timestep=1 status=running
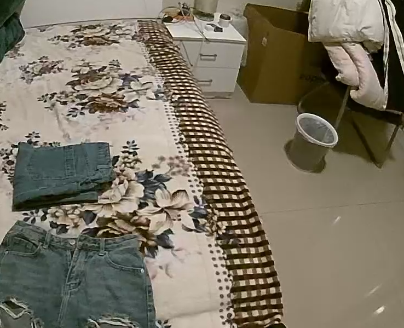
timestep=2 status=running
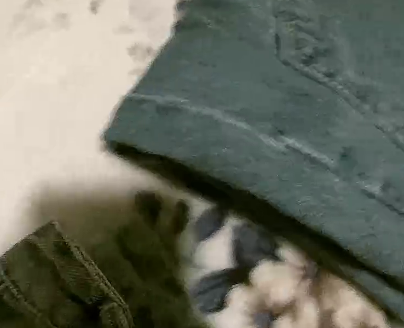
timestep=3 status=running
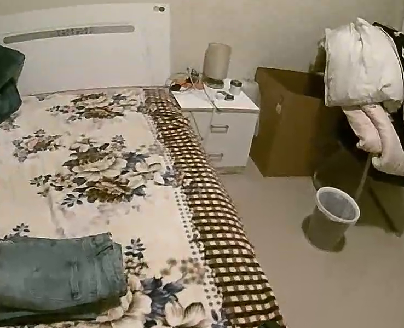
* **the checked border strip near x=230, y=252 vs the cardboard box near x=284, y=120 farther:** the cardboard box
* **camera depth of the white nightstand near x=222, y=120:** 1.85 metres
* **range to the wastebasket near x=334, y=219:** 1.56 metres
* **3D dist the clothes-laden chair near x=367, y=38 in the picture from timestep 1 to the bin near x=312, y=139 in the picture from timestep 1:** 0.69 metres
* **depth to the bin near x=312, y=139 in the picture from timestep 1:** 1.77 metres
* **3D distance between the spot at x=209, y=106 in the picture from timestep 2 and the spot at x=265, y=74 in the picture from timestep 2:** 0.03 metres
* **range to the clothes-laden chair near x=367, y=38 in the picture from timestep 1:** 1.65 metres
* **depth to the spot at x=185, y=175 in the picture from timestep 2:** 0.15 metres
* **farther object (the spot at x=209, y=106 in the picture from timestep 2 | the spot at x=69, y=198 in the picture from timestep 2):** the spot at x=69, y=198 in the picture from timestep 2
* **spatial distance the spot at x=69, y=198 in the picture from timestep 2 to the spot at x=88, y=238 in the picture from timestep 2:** 0.02 metres
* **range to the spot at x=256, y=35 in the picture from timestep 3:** 2.00 metres
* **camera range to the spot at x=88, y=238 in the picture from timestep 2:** 0.14 metres
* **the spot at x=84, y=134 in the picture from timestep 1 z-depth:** 1.08 metres
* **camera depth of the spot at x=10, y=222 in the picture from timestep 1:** 0.79 metres
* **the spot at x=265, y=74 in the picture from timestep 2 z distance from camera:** 0.13 metres
